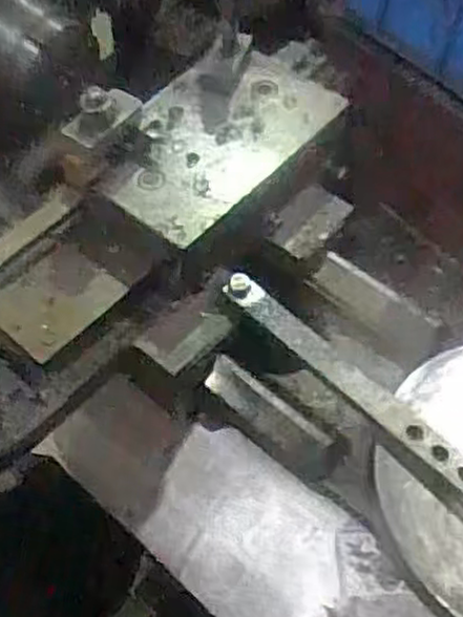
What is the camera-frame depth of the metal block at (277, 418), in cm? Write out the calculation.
Opposite edges: (205, 378), (334, 462)
True span parallel to the image plane ≈ 10.1 cm
Span in pixels = sqrt((334 - 205)^2 + (462 - 378)^2) = 154 px
Focal length ≈ 750 px
Depth = focal length * true span / span in pixels = 750 * 10.1 / 154 = 49.2 cm
